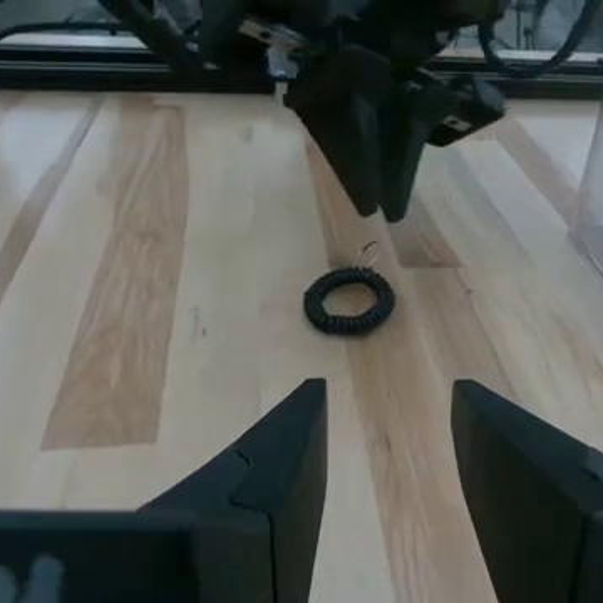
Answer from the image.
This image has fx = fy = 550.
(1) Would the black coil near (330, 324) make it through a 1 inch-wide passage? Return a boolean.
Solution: False
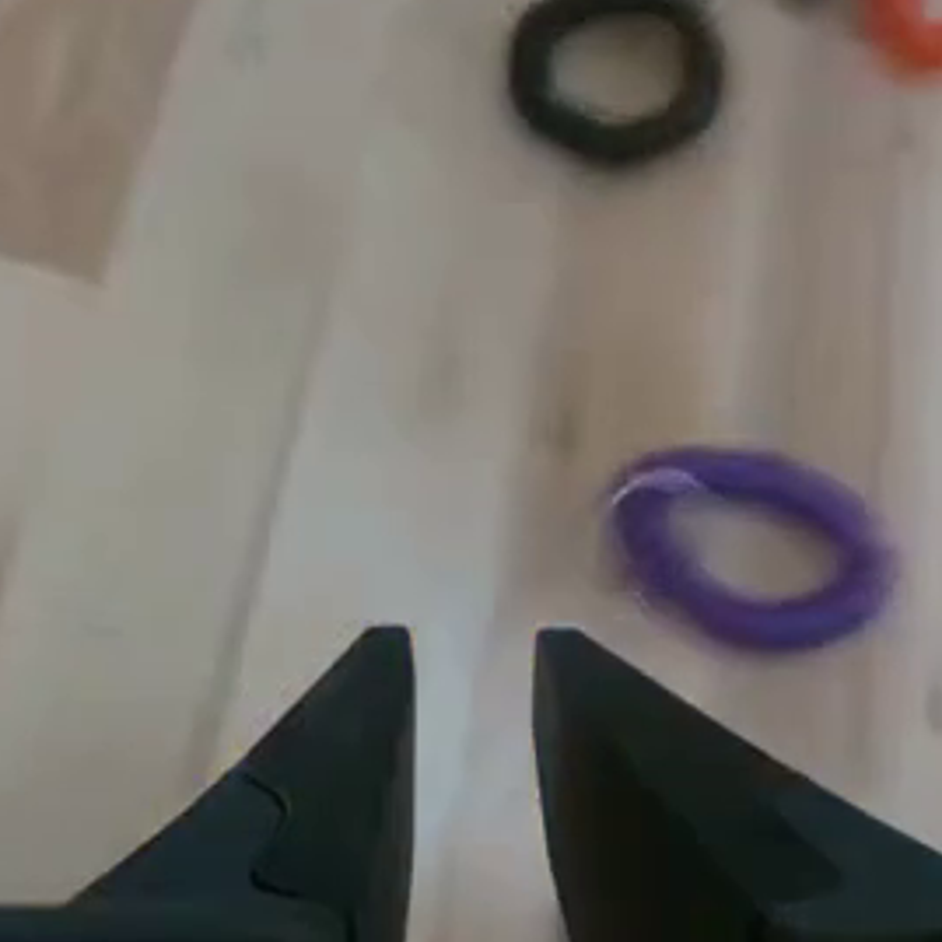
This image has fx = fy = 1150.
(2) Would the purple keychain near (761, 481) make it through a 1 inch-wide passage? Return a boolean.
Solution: False
